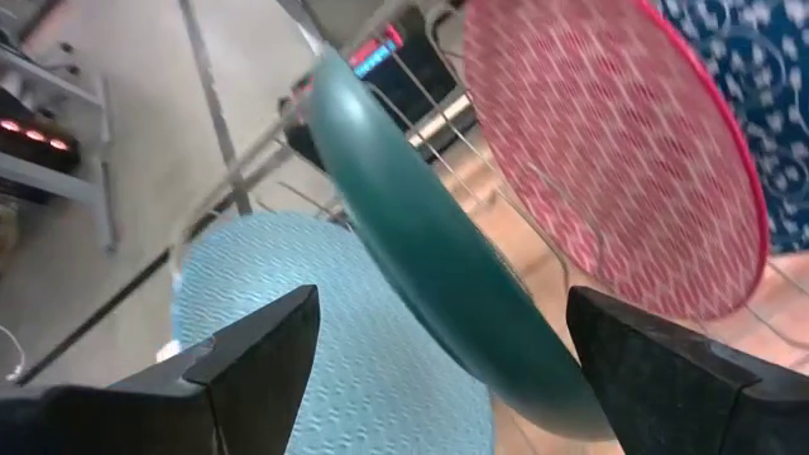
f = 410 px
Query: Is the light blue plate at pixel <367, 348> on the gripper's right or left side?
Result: Going by the photo, left.
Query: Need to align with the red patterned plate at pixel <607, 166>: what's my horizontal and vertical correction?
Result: Needs 0.098 meters to the right and 0.013 meters up to point at the red patterned plate at pixel <607, 166>.
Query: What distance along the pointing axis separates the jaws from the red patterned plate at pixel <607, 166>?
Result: Looks like 0.124 meters.
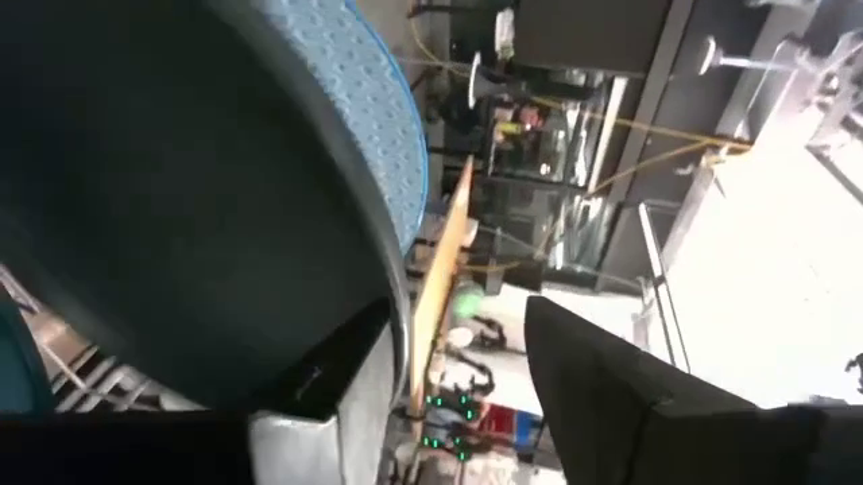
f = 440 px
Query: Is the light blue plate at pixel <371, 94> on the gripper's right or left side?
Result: Going by the photo, left.
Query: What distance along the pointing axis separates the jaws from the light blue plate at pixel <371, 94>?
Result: Looks like 0.085 meters.
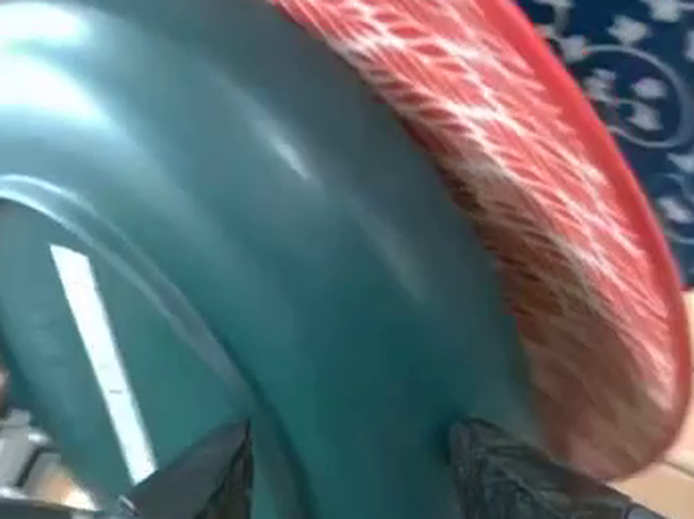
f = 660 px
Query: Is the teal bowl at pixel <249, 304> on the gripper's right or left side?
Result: Going by the photo, left.
